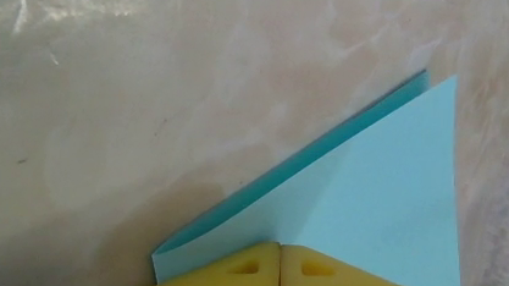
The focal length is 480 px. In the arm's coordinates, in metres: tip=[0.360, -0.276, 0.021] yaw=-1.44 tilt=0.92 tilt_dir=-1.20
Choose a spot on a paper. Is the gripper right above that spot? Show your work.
Paper: pixel (364, 198)
Spot straight below the gripper: (261, 259)
Offset right in the picture ≈ 0.028 m
Offset up in the picture ≈ 0.004 m
Picture right, in the arm's axes = (cos(yaw), sin(yaw)) = (cos(-1.44), sin(-1.44)) = (0.130, -0.991)
Picture up, in the arm's axes = (-sin(yaw), cos(yaw)) = (0.991, 0.130)
Move = offset right · picture right + offset up · picture up = 0.028 · (0.130, -0.991) + 0.004 · (0.991, 0.130) = (0.008, -0.027) m
New position = tip + move = (0.360, -0.276) + (0.008, -0.027) = (0.368, -0.303) m
Distance to move = √(0.008² + (-0.027)²) = 0.028 m
Lined up (within 0.02 m)? 0.028 ≥ 0.02, so no
